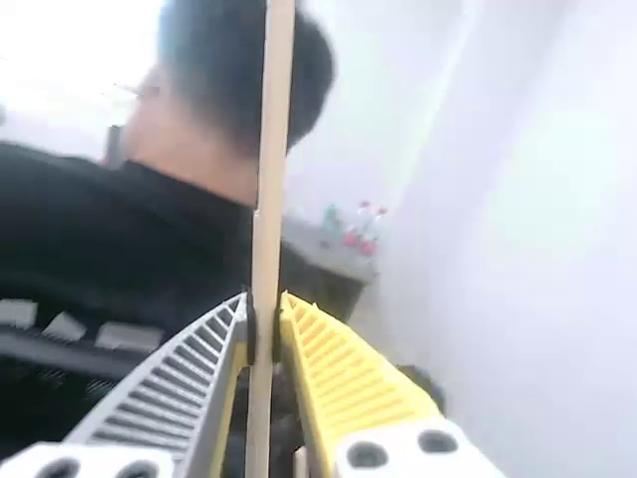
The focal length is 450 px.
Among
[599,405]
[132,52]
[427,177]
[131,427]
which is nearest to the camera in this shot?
[131,427]

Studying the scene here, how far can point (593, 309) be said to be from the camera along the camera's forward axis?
2.919 feet

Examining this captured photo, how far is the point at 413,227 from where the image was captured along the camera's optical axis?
1.580 m

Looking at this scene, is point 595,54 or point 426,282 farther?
point 426,282

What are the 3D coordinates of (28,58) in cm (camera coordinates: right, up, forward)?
(-85.8, 53.3, 131.4)

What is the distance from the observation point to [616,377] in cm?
80.3

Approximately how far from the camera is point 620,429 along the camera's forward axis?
76.6cm

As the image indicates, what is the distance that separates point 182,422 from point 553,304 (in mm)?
1044

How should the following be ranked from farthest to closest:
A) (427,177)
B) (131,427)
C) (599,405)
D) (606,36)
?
(427,177)
(606,36)
(599,405)
(131,427)

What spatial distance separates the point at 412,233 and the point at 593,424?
0.848 meters

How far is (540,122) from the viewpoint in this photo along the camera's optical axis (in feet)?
3.901

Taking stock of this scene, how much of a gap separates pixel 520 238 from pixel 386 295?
0.578 meters

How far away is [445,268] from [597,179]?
0.489m

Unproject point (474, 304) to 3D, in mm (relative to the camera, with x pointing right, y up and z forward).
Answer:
(407, -172, 1202)

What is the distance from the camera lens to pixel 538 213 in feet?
3.619

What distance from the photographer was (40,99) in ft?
4.419

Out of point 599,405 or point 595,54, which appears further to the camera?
point 595,54

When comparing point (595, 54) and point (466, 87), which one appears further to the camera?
point (466, 87)

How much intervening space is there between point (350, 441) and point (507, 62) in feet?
5.044

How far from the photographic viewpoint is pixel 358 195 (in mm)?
1701

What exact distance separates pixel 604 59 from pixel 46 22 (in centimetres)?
148.5

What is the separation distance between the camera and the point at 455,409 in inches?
45.13

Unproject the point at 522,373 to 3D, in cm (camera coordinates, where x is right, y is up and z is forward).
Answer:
(43.9, -28.9, 99.4)
